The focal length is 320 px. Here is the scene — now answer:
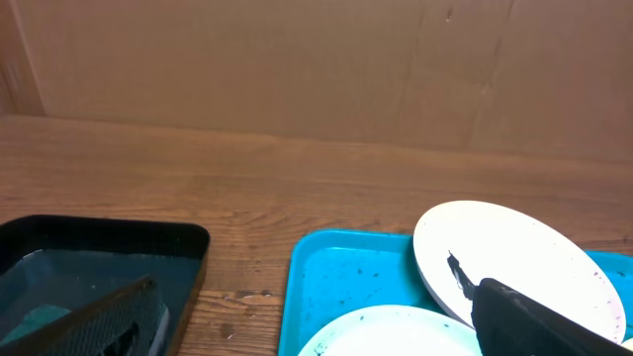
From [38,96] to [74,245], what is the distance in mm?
453

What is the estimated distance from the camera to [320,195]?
1.473 feet

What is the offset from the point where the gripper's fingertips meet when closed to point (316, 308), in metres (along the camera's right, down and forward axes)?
(-0.001, 0.080, 0.188)

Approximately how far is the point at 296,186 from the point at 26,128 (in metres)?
0.49

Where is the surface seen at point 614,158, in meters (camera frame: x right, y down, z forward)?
(0.604, -0.041, 0.647)

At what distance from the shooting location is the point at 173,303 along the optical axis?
0.896 feet

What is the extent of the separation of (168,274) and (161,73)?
0.41m

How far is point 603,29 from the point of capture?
0.53m

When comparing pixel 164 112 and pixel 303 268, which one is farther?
pixel 164 112

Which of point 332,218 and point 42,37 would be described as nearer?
point 332,218

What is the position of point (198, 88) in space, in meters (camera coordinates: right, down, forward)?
(-0.217, -0.164, 0.581)

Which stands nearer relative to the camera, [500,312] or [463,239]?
[500,312]

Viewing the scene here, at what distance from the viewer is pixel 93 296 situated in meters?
0.27

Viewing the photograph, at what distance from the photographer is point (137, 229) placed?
0.30 metres

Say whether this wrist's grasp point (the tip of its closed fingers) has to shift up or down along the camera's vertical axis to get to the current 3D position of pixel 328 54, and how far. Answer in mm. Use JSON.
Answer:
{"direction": "up", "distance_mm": 248}

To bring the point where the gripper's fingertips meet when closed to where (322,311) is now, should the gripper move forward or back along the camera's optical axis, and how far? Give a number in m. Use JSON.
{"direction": "forward", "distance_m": 0.185}

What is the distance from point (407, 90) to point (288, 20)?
9.49 inches

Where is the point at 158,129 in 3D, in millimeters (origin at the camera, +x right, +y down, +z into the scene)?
(-296, -93, 594)

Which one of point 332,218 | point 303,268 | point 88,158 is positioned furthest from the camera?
point 88,158

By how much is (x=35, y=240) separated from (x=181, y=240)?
13.7 cm

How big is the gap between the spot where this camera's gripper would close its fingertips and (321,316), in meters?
0.20

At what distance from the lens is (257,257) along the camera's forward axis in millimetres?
335

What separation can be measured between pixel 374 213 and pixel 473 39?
0.36 metres

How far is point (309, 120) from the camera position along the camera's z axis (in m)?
0.61

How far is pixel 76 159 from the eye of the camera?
1.562ft

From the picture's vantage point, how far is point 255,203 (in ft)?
1.37

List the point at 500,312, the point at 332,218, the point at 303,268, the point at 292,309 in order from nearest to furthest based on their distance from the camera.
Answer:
the point at 500,312 < the point at 292,309 < the point at 303,268 < the point at 332,218
